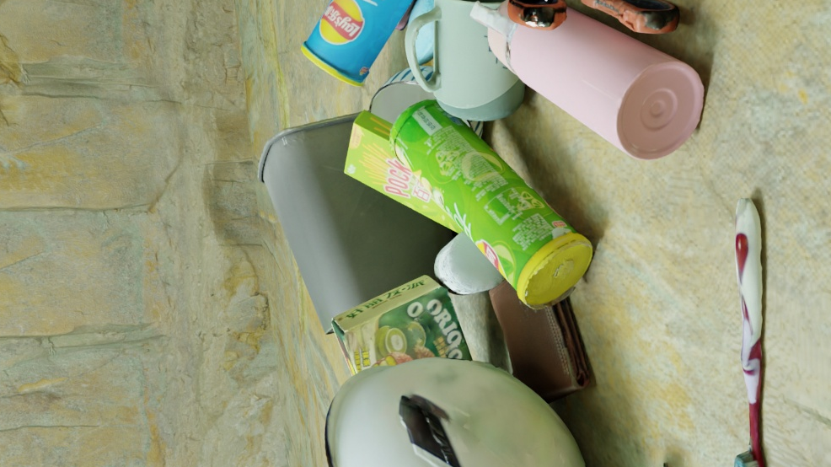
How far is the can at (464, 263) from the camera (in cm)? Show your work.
Edge pixels: (445, 245), (486, 291)
Actual size parallel to the image plane ≈ 6.0 cm
Size in pixels = √((486 − 445)² + (291 − 245)²) = 62 px
Focal length ≈ 770 px
Depth = focal length × actual size / size in pixels = 770 × 6.0 / 62 = 74.5 cm
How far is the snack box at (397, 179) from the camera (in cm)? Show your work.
Edge pixels: (344, 164), (460, 228)
Actual size parallel to the image plane ≈ 13.5 cm
Size in pixels = √((460 − 344)² + (228 − 164)²) = 132 px
Depth = focal length × actual size / size in pixels = 770 × 13.5 / 132 = 78.8 cm
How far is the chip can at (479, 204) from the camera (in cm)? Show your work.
Edge pixels: (401, 113), (574, 286)
Actual size parallel to the image plane ≈ 21.2 cm
Size in pixels = √((574 − 401)² + (286 − 113)²) = 245 px
Depth = focal length × actual size / size in pixels = 770 × 21.2 / 245 = 66.6 cm
